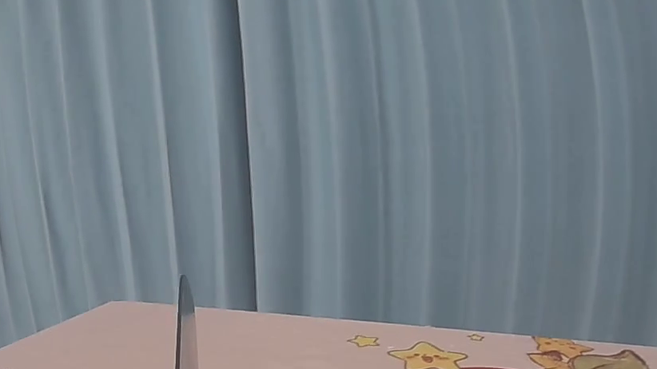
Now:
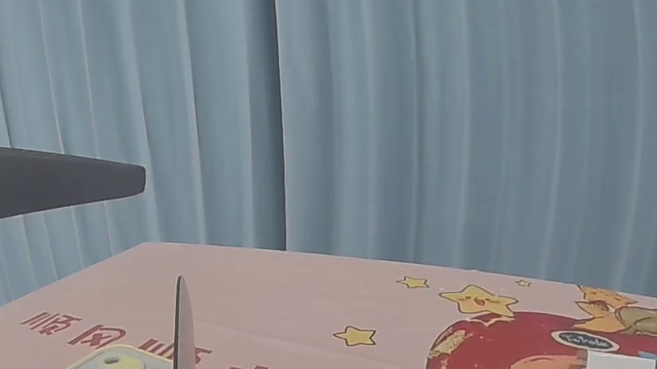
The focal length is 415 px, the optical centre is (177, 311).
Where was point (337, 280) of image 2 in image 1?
[289, 341]
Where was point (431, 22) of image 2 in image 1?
[393, 84]
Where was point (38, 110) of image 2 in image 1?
[21, 167]
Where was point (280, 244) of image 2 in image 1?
[249, 305]
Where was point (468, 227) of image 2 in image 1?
[434, 282]
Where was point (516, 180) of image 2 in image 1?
[479, 233]
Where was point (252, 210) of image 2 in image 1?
[224, 271]
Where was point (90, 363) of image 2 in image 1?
out of view
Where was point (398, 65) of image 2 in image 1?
[362, 126]
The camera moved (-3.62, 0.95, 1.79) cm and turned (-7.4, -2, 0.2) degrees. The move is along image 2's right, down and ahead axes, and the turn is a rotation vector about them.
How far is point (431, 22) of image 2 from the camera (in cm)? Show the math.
Match in image 1: (393, 84)
Lens distortion: too large to triangulate
Depth by eye ≈ 71.1 cm
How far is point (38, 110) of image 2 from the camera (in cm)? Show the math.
Match in image 1: (21, 167)
Lens distortion: too large to triangulate
Depth by eye ≈ 146.6 cm
